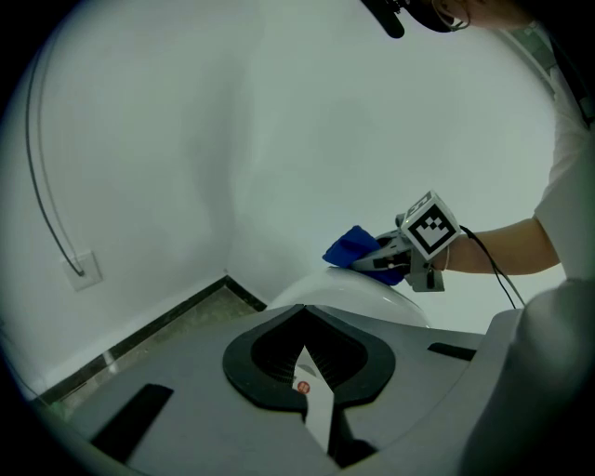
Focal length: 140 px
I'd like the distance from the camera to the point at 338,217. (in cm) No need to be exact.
approx. 51 cm

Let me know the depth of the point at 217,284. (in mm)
approx. 690 mm

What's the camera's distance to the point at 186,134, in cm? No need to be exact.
approx. 24 cm

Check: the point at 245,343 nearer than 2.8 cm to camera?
no

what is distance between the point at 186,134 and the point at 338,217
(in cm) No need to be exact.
approx. 53 cm

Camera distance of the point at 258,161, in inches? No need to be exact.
approx. 21 in

